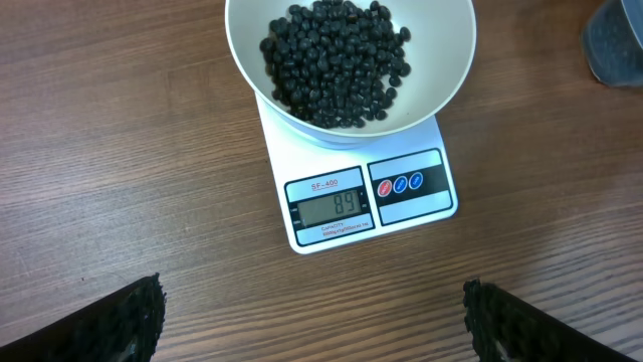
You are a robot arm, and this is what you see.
Q1. how far is the hand from the scale at pixel (363, 192) at the finger tips
I need it in centimetres.
A1. ~18.9 cm.

Q2. I need to point straight at the white bowl at pixel (438, 20). How much left/right, how much up/down? I need it in centimetres.
A2. 9.0 cm to the right, then 7.4 cm up.

Q3. By how much should the gripper move forward to bring its tips level with the white bowl at pixel (438, 20)? I need it in centimetres.
A3. ~21.1 cm.

